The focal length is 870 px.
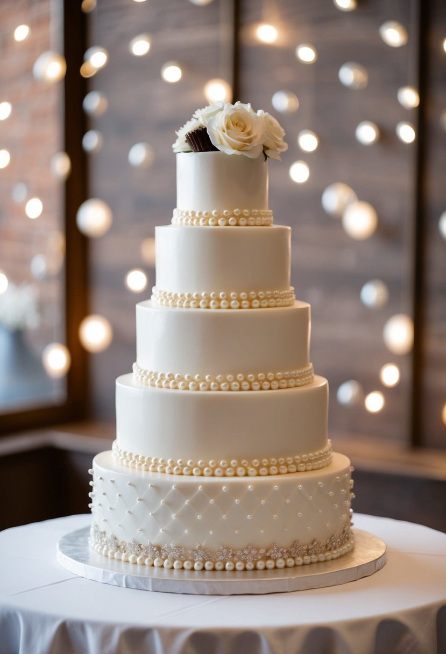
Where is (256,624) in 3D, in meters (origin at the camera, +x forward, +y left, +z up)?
(1.84, -0.07, -0.63)

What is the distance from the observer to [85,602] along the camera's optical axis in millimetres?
1970

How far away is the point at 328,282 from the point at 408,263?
15.4 inches

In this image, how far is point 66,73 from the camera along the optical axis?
14.9 ft

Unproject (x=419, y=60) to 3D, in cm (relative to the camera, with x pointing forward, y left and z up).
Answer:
(362, -82, 111)

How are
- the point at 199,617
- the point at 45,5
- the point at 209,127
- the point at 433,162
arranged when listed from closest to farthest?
the point at 199,617 → the point at 209,127 → the point at 433,162 → the point at 45,5

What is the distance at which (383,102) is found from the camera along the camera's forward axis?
3740 mm

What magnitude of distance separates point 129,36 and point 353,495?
9.56 ft

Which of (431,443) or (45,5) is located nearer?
(431,443)

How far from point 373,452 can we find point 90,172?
83.4 inches

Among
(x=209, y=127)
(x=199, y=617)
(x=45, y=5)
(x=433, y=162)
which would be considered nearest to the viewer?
(x=199, y=617)

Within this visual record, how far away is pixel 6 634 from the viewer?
1.97m

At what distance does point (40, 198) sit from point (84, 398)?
1097mm

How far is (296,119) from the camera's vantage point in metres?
3.96

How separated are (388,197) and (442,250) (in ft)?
1.08

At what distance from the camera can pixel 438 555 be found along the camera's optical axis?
2383 mm

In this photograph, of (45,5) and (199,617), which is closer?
(199,617)

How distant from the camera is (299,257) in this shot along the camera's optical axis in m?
4.00

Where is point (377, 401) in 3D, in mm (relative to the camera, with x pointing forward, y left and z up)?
(3838, -678, -327)

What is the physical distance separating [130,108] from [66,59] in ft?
1.43

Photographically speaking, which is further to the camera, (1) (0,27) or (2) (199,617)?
(1) (0,27)

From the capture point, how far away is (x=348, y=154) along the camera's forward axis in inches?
151

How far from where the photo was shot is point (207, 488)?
212 cm
